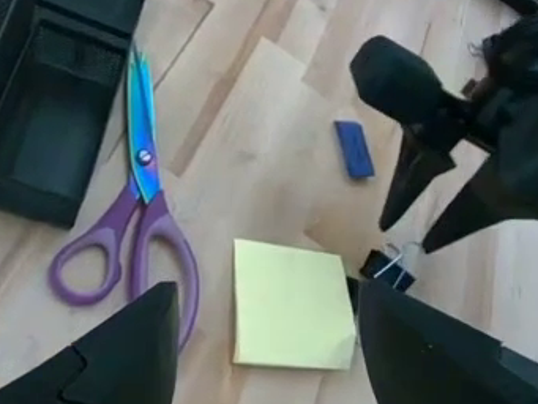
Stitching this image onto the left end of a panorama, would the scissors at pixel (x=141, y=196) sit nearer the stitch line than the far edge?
no
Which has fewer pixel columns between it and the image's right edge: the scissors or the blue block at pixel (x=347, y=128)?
the blue block
